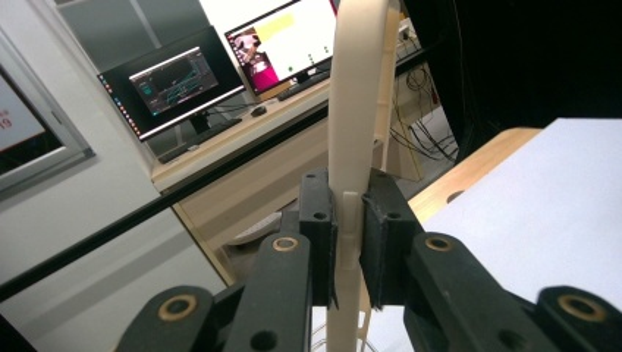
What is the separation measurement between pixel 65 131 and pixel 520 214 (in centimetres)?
131.4

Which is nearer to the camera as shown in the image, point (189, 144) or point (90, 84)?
point (90, 84)

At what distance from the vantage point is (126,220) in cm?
96.9

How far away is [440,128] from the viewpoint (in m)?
1.841

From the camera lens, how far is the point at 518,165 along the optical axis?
0.513 meters

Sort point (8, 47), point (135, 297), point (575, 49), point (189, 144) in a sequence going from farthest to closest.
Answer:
point (189, 144) > point (135, 297) > point (575, 49) > point (8, 47)

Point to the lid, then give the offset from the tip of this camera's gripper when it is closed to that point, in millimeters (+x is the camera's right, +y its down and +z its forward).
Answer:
[357, 110], offset (2, -24, -30)

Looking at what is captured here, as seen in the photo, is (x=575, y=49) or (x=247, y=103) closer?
(x=575, y=49)

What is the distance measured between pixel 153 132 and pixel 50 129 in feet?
1.729

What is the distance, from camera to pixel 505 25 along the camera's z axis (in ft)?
4.286

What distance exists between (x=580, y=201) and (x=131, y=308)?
4.915 ft

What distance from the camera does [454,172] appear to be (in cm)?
61.6

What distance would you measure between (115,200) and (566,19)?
1757mm

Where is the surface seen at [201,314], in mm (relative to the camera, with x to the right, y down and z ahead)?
(-20, 25, 56)

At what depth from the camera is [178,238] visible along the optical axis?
4.335 feet

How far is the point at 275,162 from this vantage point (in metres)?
1.464

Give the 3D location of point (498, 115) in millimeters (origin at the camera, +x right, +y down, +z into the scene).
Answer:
(869, -283, 1476)

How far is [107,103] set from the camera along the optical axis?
1.361 m
